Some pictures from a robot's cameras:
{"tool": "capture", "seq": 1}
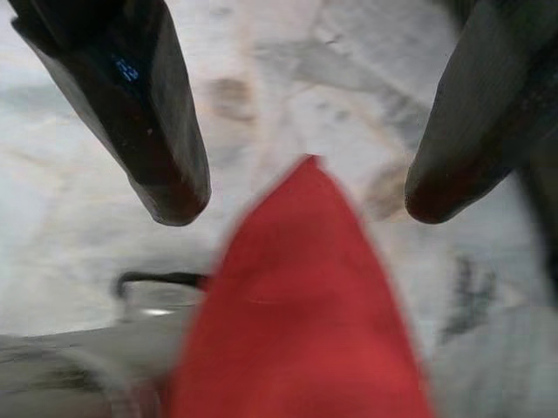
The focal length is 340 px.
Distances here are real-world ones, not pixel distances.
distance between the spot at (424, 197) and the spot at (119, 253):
60 cm
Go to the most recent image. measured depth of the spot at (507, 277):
80 cm
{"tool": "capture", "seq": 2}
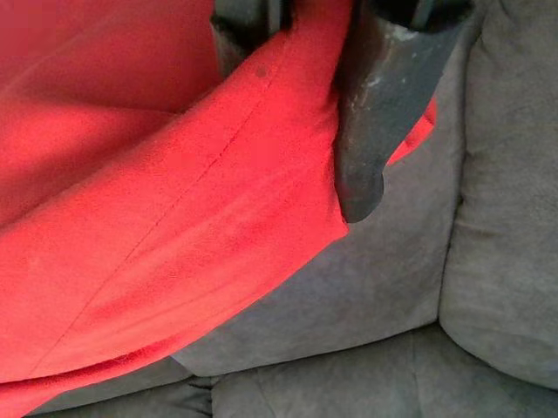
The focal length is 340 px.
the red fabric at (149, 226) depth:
6 cm
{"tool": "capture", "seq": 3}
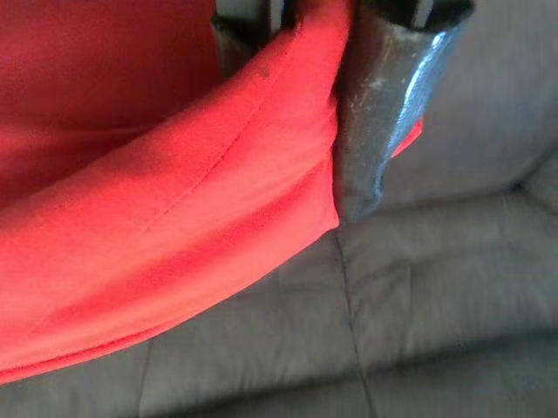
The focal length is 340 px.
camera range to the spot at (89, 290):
7 cm
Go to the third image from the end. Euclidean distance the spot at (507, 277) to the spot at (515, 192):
21 cm
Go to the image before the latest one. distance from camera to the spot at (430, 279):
50 cm
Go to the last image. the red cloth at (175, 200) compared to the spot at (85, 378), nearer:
The red cloth at (175, 200)
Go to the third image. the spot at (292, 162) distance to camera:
6 cm
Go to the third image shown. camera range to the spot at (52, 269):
7 cm
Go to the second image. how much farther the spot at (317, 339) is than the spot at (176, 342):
48 cm
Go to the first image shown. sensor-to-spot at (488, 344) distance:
77 cm
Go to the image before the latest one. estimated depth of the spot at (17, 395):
10 cm
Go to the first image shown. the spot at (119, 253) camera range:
59 cm
